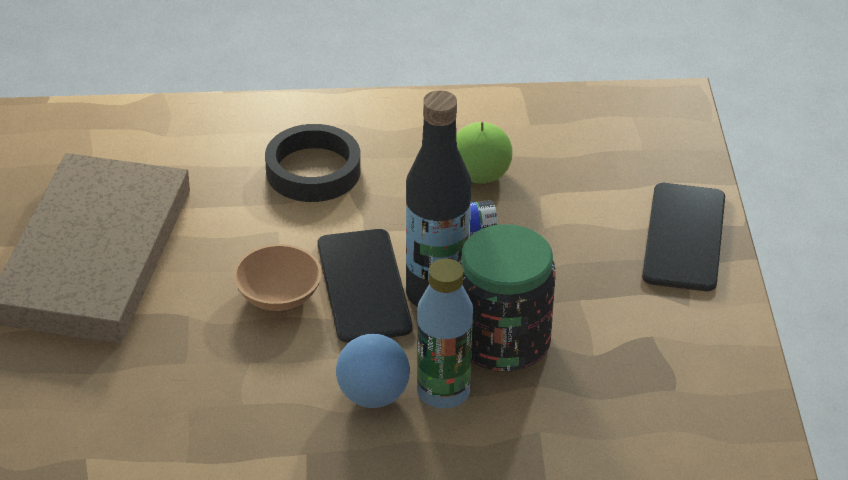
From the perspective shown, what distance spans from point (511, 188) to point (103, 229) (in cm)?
41.6

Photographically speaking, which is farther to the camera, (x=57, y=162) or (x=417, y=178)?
(x=57, y=162)

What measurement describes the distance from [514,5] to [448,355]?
5.952 feet

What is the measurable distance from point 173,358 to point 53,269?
0.501ft

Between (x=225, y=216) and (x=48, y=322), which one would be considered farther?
(x=225, y=216)

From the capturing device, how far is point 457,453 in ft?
5.768

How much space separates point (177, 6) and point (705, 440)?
1929 millimetres

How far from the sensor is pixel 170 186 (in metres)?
1.983

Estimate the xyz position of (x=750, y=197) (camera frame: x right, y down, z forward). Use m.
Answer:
(0.511, -0.067, 3.104)

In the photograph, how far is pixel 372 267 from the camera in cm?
192.7

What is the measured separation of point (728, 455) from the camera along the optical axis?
175.9 cm

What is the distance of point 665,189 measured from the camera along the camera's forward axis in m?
2.019

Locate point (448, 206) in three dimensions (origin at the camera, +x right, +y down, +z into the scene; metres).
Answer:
(0.022, -0.031, 1.807)

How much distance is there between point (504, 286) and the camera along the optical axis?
1.761 meters

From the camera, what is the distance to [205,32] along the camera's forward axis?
3420 millimetres

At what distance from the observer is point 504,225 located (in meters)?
1.817

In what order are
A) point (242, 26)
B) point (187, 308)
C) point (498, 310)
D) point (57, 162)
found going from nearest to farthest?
1. point (498, 310)
2. point (187, 308)
3. point (57, 162)
4. point (242, 26)
